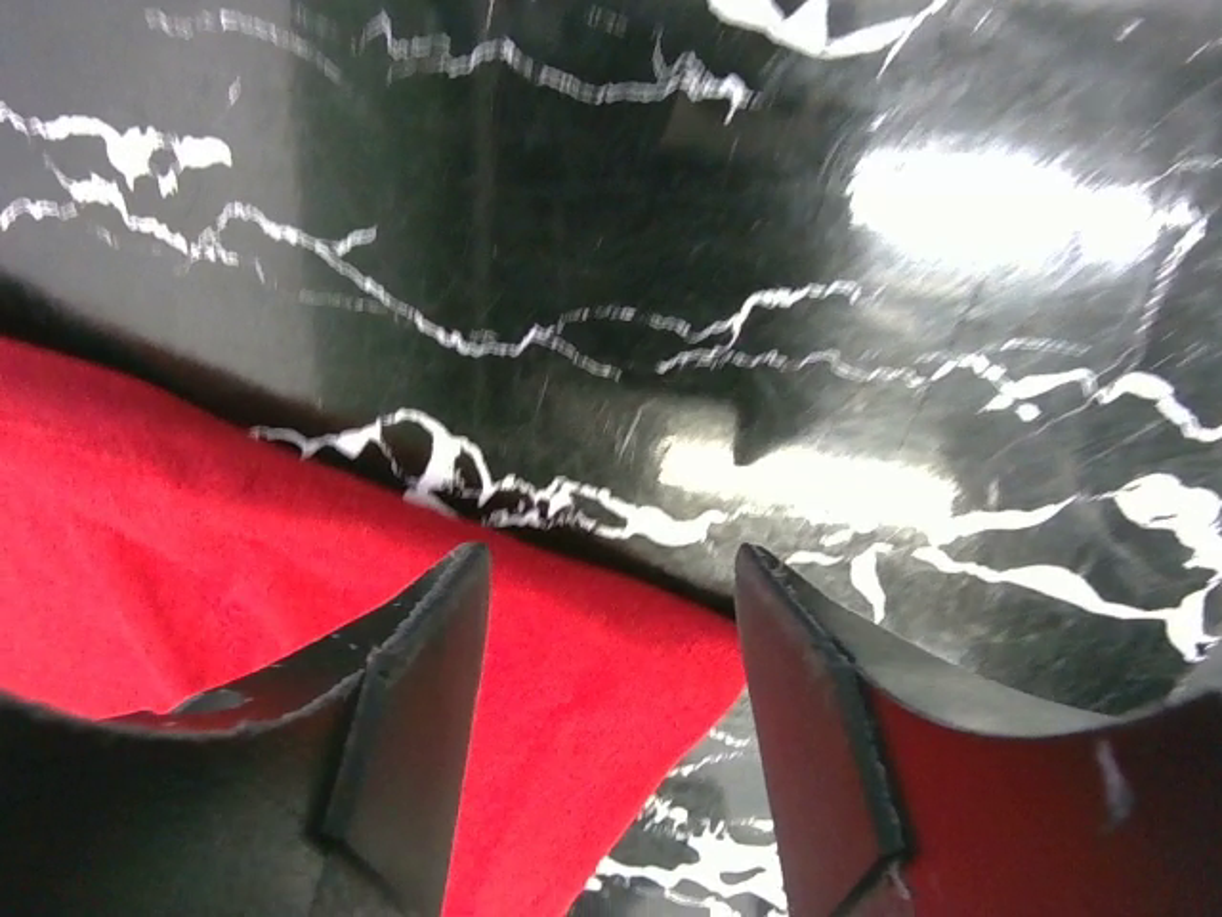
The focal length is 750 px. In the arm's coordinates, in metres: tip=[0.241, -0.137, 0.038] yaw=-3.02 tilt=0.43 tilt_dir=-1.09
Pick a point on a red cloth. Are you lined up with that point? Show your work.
Red cloth: pixel (176, 553)
Where the gripper would land: (630, 495)
Offset right in the image ≈ -0.110 m
Offset up in the image ≈ -0.016 m
Image right, in the arm's axes = (cos(yaw), sin(yaw)) = (cos(-3.02), sin(-3.02)) = (-0.993, -0.121)
Image up, in the arm's axes = (-sin(yaw), cos(yaw)) = (0.121, -0.993)
Move = offset right × image right + offset up × image up = -0.110 × (-0.993, -0.121) + (-0.016) × (0.121, -0.993) = (0.107, 0.029) m
New position = tip + move = (0.241, -0.137) + (0.107, 0.029) = (0.348, -0.108) m
Distance to move = √(0.107² + 0.029²) = 0.111 m
Lined up (within 0.02 m)? 0.111 ≥ 0.02, so no
